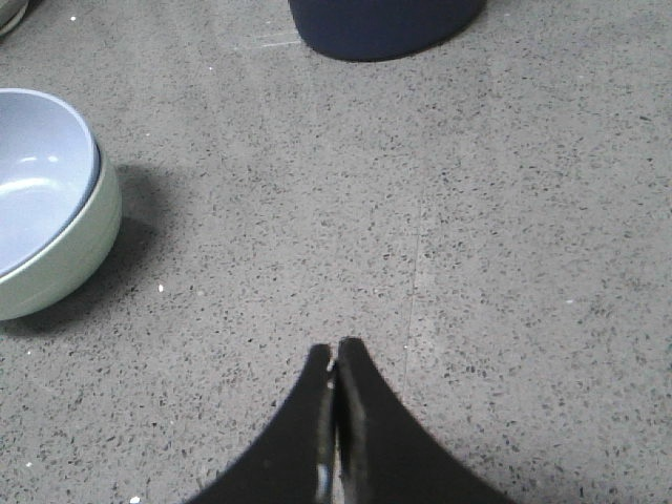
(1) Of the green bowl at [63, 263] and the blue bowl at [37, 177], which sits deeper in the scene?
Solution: The blue bowl
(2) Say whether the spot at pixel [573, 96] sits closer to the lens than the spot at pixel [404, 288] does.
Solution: No
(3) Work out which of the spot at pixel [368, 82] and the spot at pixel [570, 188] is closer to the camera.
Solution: The spot at pixel [570, 188]
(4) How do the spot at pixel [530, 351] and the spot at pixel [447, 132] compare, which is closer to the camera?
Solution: The spot at pixel [530, 351]
